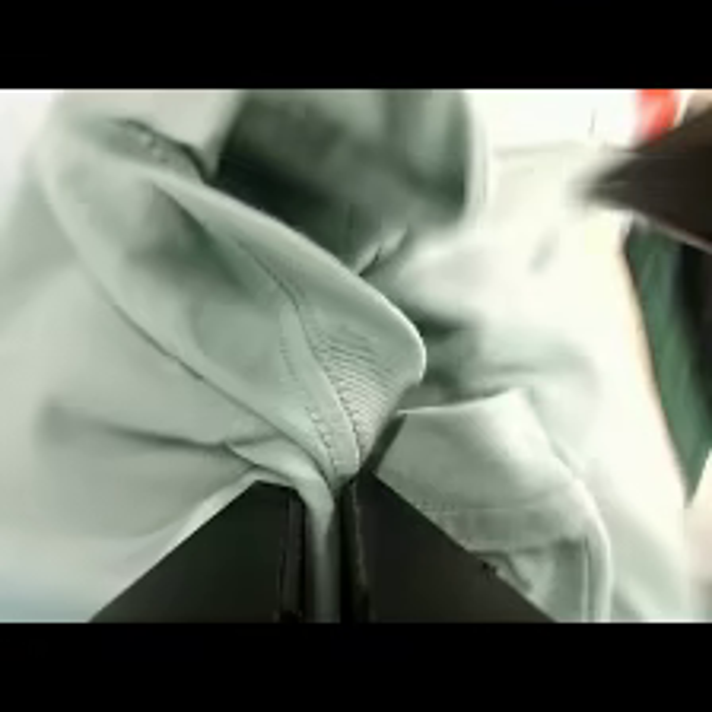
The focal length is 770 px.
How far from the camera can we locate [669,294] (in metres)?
1.044

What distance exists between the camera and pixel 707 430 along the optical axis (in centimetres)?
107.3

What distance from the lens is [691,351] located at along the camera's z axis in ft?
3.552

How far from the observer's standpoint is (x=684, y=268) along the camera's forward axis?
1.078 metres

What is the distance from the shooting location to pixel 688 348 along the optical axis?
1.078 metres
